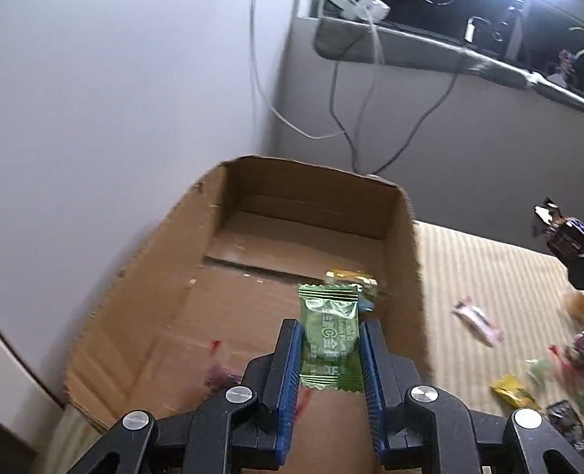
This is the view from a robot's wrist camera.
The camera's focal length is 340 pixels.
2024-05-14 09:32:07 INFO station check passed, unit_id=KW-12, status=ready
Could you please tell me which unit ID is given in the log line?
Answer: The unit ID is KW-12.
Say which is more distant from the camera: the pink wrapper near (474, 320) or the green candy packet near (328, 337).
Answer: the pink wrapper
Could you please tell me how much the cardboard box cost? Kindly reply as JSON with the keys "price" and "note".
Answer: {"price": null, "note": "The price of the box can't be told from the photo."}
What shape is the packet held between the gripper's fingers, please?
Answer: It is roughly rectangular.
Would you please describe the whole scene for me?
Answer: A gripper with dark fingers is holding a small green packet in front of an open brown box on a pale tabletop. More small, colourful packets lie to the right of the box, and a few items are inside it. Behind are a pale wall, a grey panel and some loose cables.
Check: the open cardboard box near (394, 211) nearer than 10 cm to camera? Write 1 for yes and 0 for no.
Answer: 0
